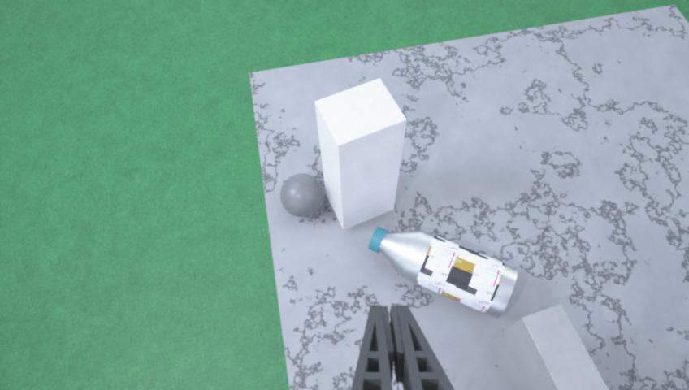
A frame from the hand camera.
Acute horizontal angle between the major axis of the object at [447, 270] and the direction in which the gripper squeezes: 25 deg
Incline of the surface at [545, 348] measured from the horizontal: 0 deg
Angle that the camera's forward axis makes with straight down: 29 deg
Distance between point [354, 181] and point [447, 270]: 14.4 cm
